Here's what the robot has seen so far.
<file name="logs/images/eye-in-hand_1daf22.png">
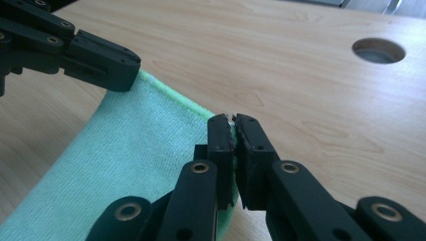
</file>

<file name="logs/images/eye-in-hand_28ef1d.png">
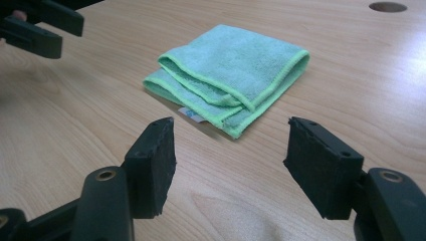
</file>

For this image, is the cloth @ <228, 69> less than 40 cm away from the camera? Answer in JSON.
{"estimate": true}
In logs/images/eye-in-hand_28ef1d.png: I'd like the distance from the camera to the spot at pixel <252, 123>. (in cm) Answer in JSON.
{"estimate_cm": 19.0}
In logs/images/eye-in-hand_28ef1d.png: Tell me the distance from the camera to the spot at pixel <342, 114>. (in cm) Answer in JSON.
{"estimate_cm": 18.7}
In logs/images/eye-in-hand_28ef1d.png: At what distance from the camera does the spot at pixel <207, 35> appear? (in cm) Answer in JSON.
{"estimate_cm": 26.6}
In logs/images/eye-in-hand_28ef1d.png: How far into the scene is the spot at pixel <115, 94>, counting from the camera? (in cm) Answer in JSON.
{"estimate_cm": 24.0}
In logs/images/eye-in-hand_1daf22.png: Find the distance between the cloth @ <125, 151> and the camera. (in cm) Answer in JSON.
{"estimate_cm": 12.9}
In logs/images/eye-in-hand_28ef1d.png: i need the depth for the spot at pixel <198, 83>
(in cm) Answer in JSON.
{"estimate_cm": 21.3}
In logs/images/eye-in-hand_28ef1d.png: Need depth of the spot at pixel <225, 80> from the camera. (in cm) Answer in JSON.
{"estimate_cm": 20.1}
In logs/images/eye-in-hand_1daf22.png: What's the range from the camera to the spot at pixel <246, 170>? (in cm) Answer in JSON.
{"estimate_cm": 7.8}
